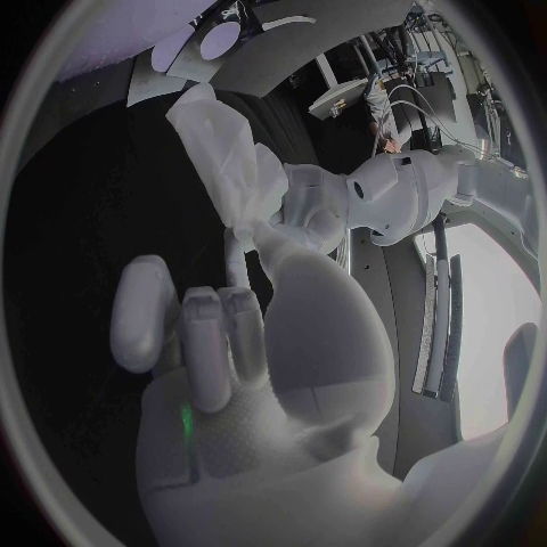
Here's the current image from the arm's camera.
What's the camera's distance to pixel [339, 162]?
211.3cm

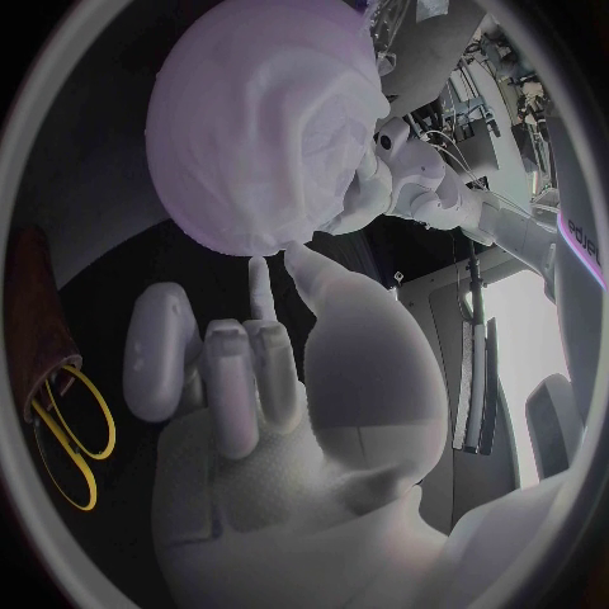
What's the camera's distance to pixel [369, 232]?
252.5cm

